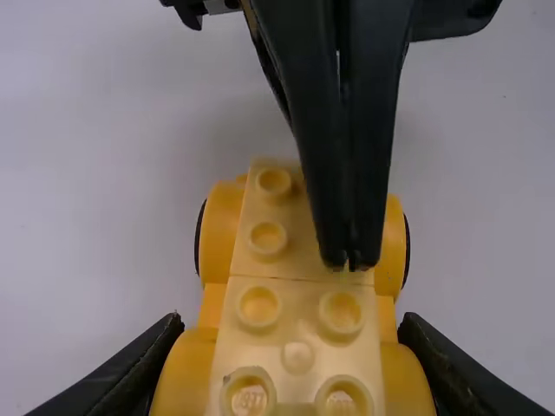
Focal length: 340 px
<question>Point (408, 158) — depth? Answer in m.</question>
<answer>0.150 meters</answer>
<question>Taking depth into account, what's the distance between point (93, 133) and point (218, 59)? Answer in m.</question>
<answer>0.082 meters</answer>
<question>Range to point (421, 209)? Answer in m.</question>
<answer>0.133 meters</answer>
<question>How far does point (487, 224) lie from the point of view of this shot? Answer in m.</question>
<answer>0.130 meters</answer>
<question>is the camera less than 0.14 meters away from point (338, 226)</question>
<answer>yes</answer>
